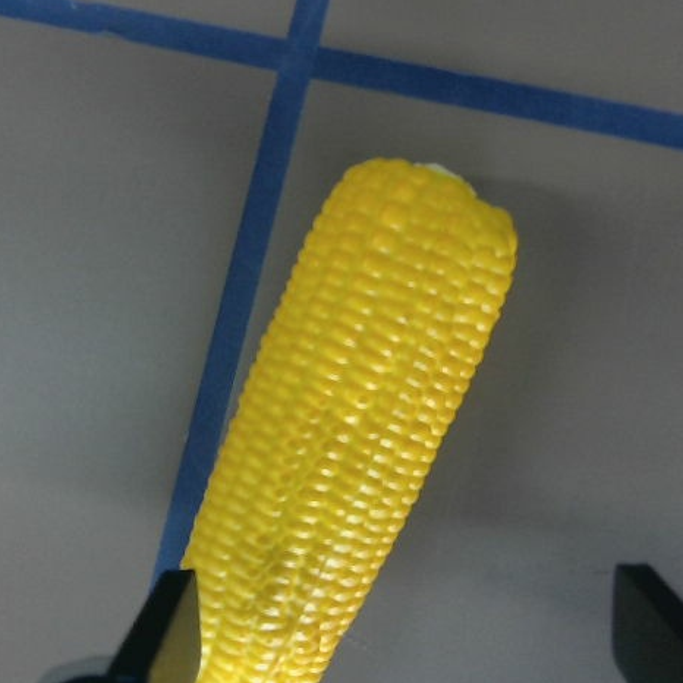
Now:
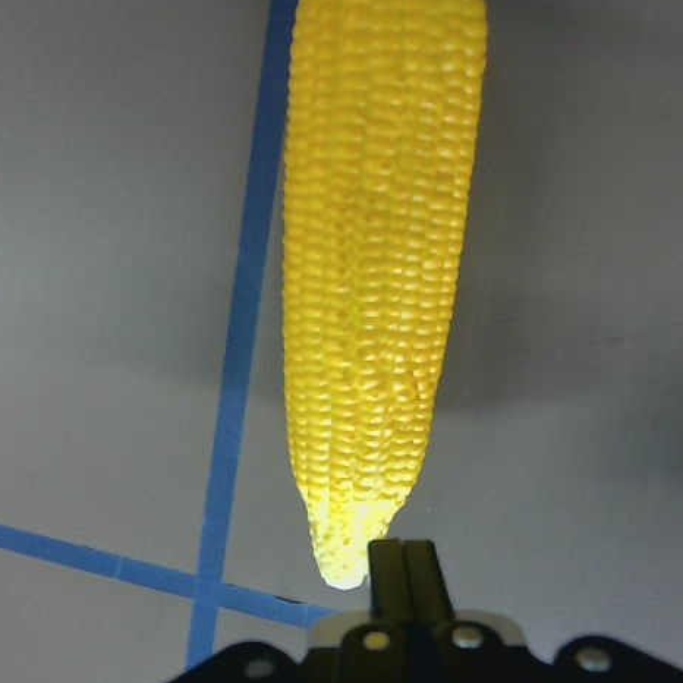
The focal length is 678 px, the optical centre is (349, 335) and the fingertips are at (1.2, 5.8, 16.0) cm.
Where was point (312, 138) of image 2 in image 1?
[296, 339]
